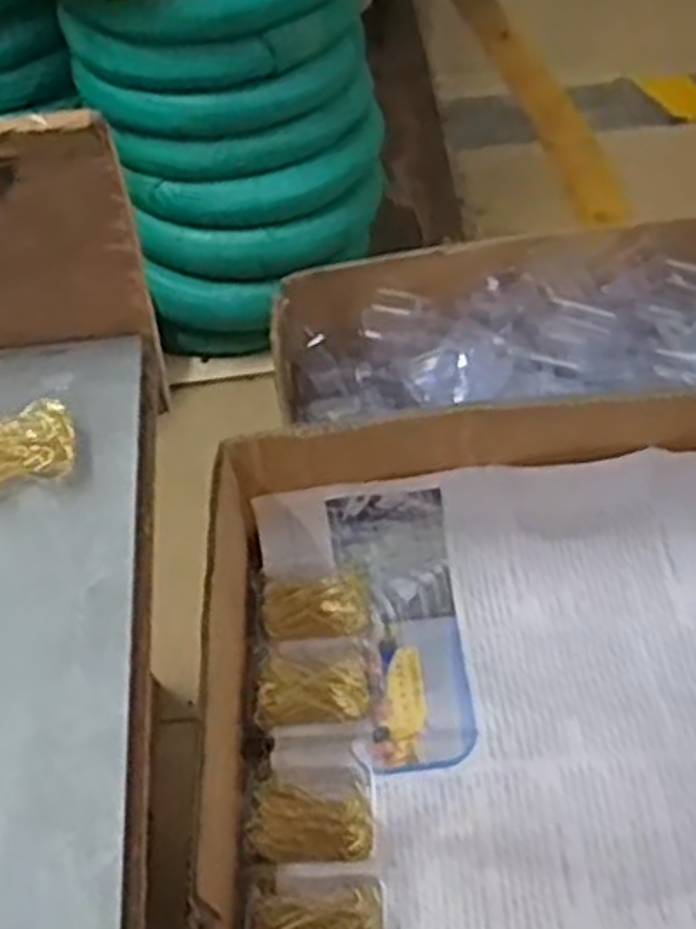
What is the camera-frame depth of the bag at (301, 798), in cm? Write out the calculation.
Edges: (246, 798), (373, 798)
Real span parallel to the image plane ≈ 7.8 cm
Apparent span = 373 − 246 = 127 px
Focal length ≈ 1040 px
Depth = focal length × real span / apparent span = 1040 × 7.8 / 127 = 63.9 cm
